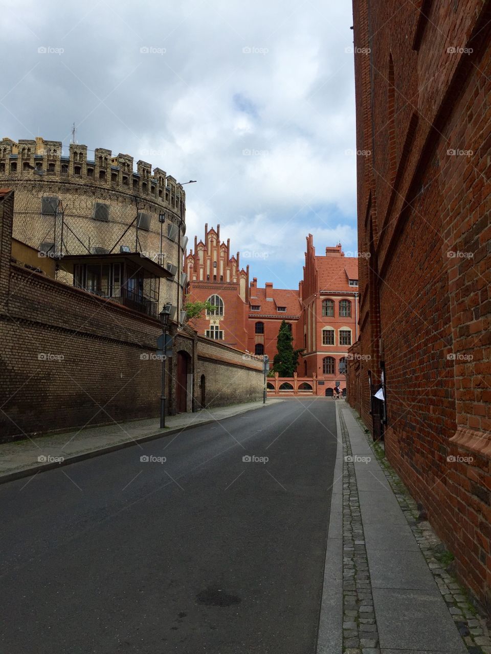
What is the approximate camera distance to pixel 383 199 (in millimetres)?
9438

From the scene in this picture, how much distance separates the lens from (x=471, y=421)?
3.28 meters

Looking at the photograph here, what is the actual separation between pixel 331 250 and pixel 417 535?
70.8 m

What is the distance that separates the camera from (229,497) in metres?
6.73

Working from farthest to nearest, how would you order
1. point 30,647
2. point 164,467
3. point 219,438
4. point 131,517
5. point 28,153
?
point 28,153 → point 219,438 → point 164,467 → point 131,517 → point 30,647

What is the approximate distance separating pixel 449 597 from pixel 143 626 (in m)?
2.05

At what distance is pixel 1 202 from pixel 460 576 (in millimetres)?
12233

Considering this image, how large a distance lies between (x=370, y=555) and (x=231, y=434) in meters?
11.5

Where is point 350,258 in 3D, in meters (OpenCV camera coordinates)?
(15.04, -9.82, 70.75)

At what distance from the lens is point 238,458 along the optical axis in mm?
10375

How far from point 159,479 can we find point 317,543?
3732 mm

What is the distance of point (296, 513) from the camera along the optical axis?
19.7 ft

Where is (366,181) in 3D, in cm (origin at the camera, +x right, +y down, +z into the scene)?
(329, -394, 1332)

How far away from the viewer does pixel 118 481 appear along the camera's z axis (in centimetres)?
773

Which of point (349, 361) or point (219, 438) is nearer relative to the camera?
point (219, 438)

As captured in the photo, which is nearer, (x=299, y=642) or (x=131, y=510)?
(x=299, y=642)

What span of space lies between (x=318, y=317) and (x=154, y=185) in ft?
115

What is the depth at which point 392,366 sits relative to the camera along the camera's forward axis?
915cm

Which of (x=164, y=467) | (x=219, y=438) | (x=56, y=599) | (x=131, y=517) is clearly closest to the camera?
(x=56, y=599)

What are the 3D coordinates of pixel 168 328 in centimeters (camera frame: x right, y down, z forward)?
(-338, 8, 2147)

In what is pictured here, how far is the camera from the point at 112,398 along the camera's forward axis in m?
17.2

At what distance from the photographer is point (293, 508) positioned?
628 cm

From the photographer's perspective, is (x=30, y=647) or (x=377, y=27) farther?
(x=377, y=27)
